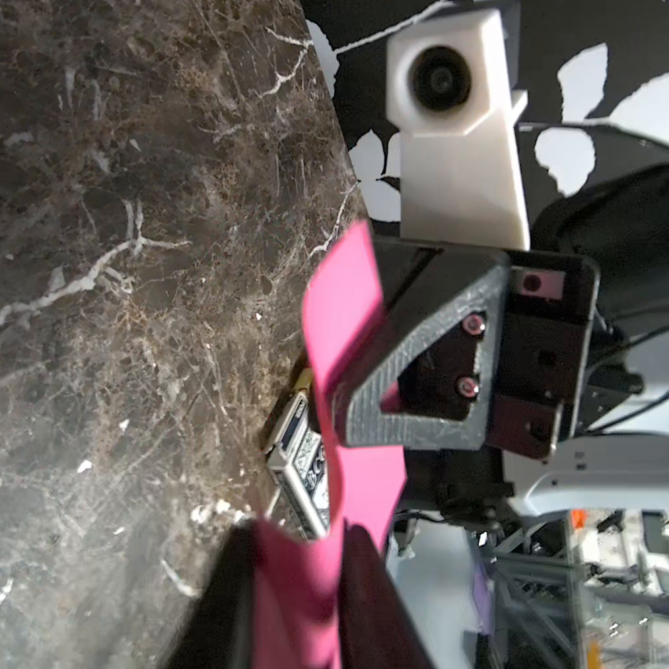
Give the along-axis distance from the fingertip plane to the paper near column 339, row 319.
3.5 centimetres or so.
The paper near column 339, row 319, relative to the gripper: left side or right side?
It's right for the paper near column 339, row 319.
